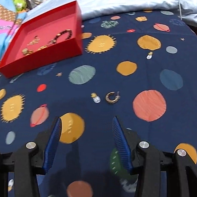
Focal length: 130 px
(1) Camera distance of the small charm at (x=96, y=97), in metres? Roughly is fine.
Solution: Approx. 0.20 metres.
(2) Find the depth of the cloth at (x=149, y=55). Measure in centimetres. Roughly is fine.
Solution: Approx. 22 centimetres.
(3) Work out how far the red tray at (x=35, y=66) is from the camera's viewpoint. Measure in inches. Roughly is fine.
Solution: Approx. 11 inches.
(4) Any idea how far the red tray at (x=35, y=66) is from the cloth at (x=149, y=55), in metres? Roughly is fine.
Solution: Approx. 0.26 metres.
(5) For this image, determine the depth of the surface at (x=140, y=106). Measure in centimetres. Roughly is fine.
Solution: Approx. 17 centimetres.
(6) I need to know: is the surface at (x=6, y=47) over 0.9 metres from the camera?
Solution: No.
